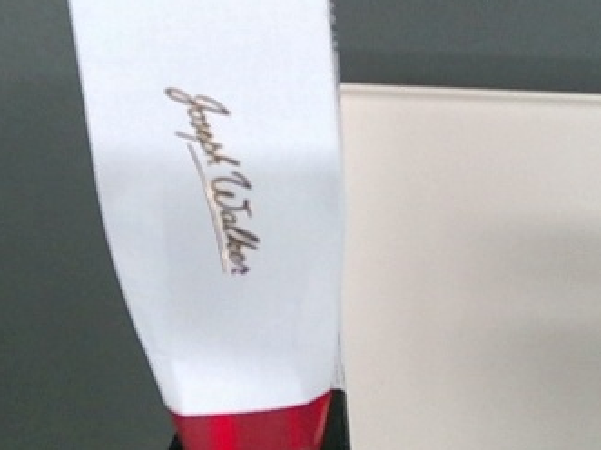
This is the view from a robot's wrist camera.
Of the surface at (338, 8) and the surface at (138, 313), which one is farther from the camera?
the surface at (338, 8)
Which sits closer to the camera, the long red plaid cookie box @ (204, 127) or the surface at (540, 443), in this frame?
the long red plaid cookie box @ (204, 127)
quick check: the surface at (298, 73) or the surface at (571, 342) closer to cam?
the surface at (298, 73)
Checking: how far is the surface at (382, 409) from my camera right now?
approximately 44.9cm
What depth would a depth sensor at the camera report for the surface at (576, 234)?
approximately 42.3cm
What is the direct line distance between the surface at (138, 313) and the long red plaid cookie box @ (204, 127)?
approximately 3.5cm
